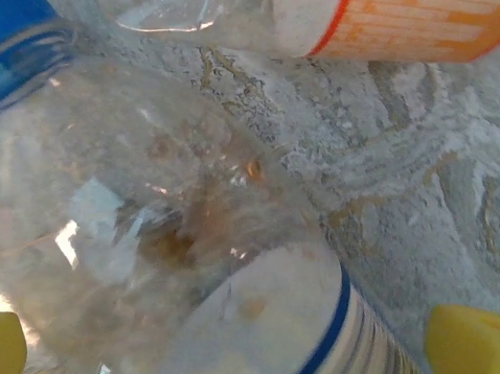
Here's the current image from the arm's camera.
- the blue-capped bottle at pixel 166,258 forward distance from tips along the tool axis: 1.1in.
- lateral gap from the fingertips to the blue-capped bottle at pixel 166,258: Left by 0.6in.
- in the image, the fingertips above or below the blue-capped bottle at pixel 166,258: Below.
